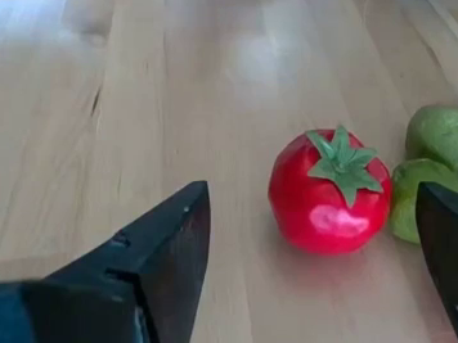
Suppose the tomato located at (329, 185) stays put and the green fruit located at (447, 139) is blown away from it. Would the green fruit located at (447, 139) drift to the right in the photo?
Yes.
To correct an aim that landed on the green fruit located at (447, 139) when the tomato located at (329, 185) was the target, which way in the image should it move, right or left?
Left.
